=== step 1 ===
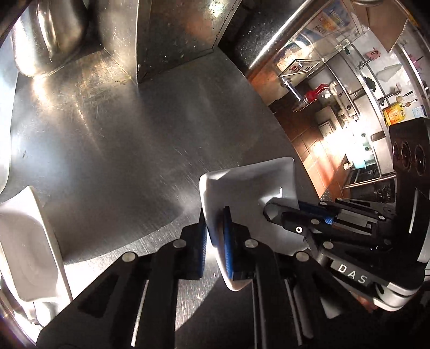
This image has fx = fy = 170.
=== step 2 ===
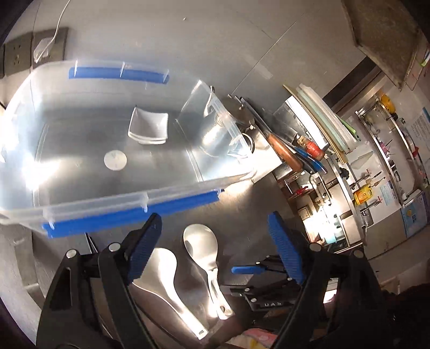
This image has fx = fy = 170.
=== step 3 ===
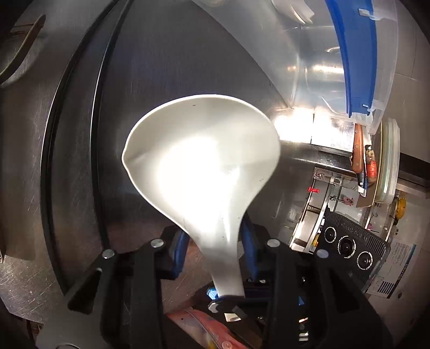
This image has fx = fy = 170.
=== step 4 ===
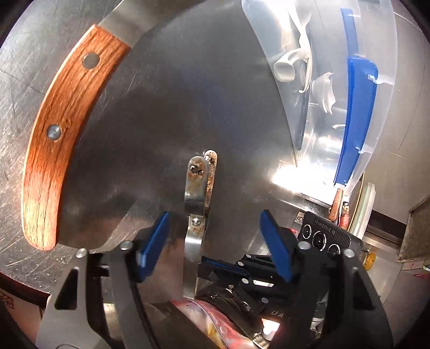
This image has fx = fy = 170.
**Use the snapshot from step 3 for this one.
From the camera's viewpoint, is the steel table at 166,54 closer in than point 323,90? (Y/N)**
Y

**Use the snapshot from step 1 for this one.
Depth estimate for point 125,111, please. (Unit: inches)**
5.1 inches

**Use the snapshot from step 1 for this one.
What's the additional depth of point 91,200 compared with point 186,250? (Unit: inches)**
1.0 inches

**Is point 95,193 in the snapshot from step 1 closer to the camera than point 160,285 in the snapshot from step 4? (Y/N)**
Y

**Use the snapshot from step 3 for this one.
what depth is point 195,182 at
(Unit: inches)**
4.0 inches

